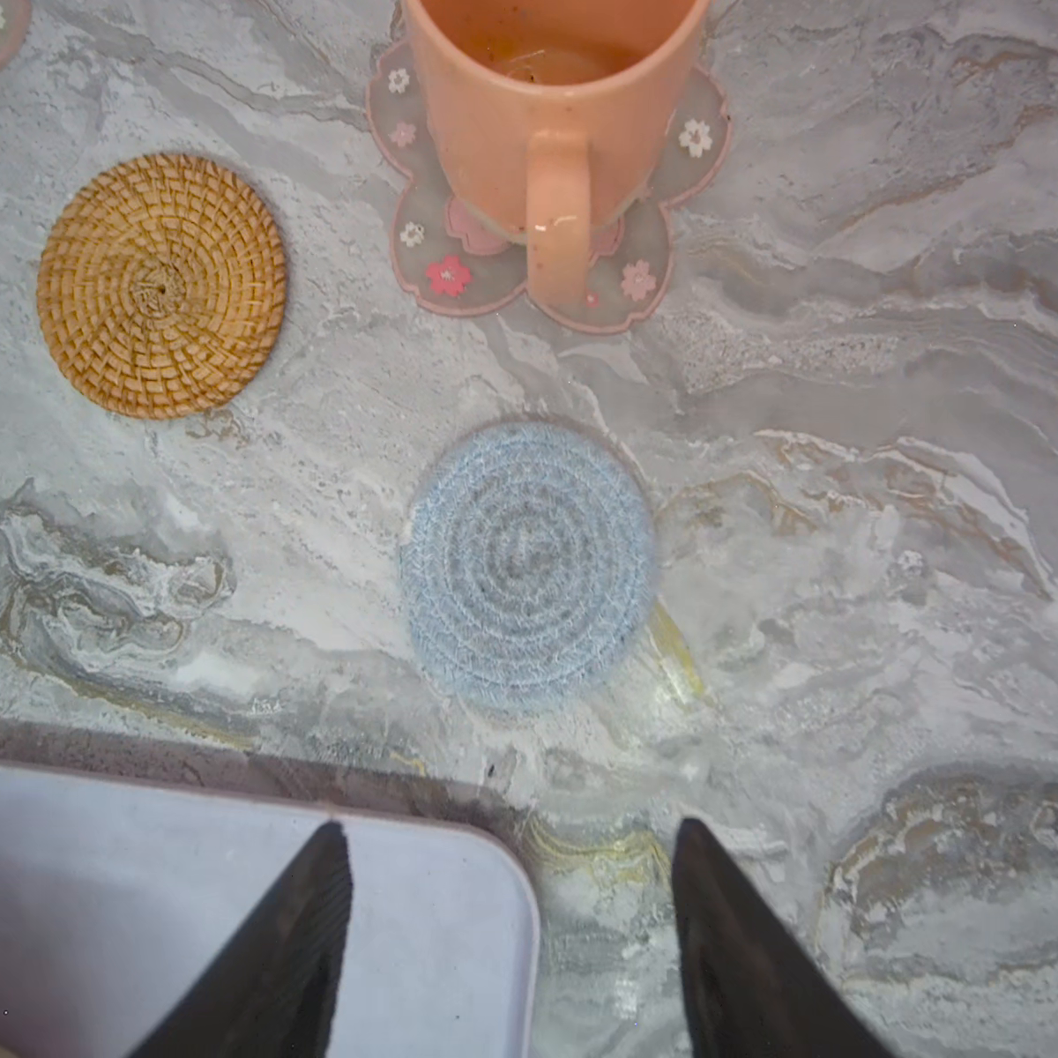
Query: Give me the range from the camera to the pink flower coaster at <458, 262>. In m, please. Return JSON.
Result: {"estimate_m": 0.252}
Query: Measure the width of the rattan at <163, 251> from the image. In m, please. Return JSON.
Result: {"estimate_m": 0.108}
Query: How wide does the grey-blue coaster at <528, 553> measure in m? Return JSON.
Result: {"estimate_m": 0.103}
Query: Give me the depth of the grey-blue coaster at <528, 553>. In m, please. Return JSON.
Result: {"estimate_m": 0.243}
